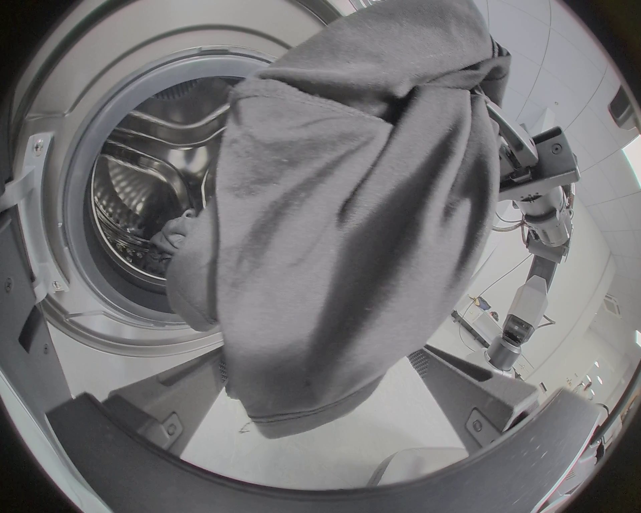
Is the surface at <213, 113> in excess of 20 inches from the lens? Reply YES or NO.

NO

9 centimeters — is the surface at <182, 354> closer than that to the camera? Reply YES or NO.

NO

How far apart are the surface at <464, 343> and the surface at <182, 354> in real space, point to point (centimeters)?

About 247.6 centimeters.

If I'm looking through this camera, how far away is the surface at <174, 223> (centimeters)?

23.0 centimeters.

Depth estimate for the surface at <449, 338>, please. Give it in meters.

The depth is 1.469 meters.

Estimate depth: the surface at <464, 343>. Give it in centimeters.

Roughly 152.0 centimeters from the viewpoint.

